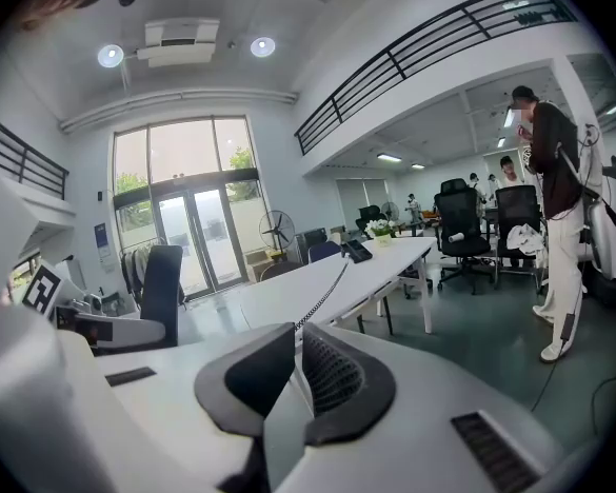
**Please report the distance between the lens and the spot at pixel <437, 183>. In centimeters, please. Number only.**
425.0

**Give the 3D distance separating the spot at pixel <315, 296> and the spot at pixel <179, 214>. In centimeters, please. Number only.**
368.8

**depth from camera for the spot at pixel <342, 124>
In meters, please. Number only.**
2.599

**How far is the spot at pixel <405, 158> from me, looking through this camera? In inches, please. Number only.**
165.3

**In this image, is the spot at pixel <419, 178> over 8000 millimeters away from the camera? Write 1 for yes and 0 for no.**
0

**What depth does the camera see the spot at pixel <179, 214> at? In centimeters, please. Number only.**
283.2

